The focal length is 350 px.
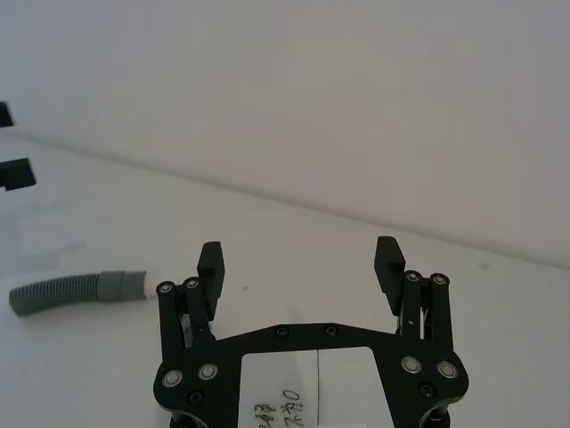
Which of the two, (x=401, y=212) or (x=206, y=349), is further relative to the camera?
(x=401, y=212)

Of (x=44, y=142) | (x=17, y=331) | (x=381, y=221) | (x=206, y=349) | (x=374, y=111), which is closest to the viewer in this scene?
(x=206, y=349)

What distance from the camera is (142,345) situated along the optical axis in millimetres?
270

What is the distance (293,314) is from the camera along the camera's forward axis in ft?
1.01

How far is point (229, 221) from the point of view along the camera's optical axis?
0.40 metres

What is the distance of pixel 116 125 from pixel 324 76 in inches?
11.10

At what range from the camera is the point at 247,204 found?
1.422ft

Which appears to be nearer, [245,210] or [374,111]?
[374,111]

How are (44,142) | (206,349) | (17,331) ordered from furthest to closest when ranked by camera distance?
1. (44,142)
2. (17,331)
3. (206,349)

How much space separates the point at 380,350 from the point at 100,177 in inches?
17.51

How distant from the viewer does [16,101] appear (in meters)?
0.47

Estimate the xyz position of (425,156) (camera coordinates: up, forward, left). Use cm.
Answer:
(5.9, 35.8, -14.2)

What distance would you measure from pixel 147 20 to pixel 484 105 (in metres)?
0.35

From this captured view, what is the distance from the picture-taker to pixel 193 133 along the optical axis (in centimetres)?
42.6

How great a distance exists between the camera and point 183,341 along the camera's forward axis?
0.13 m

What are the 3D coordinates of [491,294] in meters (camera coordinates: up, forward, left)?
(-0.081, 0.347, -0.204)

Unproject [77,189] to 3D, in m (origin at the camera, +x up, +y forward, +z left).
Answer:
(0.030, 0.424, 0.255)

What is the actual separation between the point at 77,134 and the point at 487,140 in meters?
0.50

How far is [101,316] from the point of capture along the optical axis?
287 millimetres

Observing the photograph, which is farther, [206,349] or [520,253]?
[520,253]

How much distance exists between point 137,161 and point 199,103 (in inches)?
5.37

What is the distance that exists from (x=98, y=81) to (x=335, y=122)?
0.966 ft

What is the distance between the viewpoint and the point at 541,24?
0.920 feet
